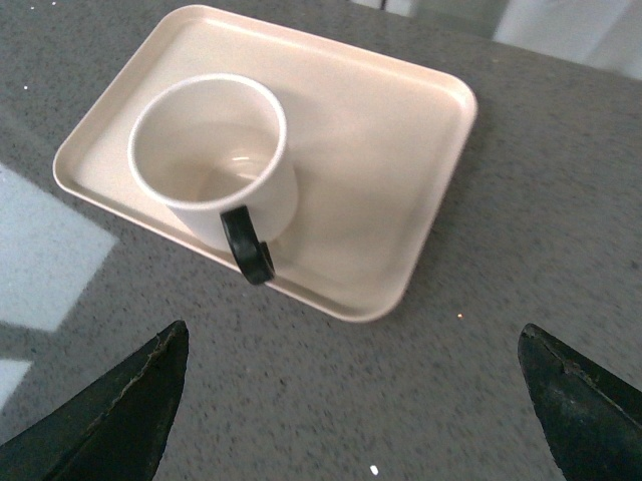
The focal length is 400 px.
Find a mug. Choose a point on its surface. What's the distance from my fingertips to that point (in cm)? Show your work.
Where the fingertips would meet: pixel (352, 334), depth ~ 10.0 cm
Mug: pixel (206, 149), depth ~ 30.1 cm
Forward = object depth - fingertip depth = 30.1 - 10.0 = 20.1 cm
Right of the fingertips ~ -9.5 cm
Down from the fingertips ~ -9.5 cm
Straight-line distance = sqrt(forward**2 + right**2 + down**2) = sqrt(20.1**2 + (-9.5)**2 + (-9.5)**2) = 24.2 cm
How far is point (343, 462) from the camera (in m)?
0.24
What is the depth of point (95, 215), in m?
0.32
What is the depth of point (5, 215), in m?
0.33
